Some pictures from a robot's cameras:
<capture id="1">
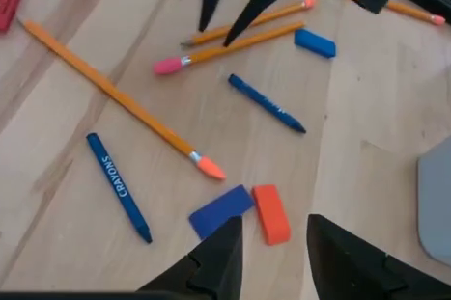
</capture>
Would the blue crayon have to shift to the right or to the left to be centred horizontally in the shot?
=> right
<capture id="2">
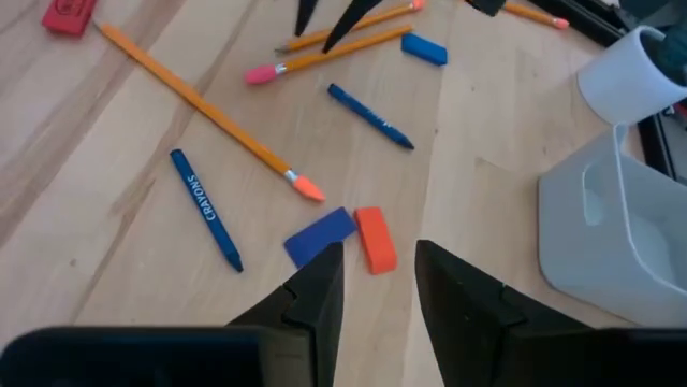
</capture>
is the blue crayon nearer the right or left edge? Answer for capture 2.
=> left
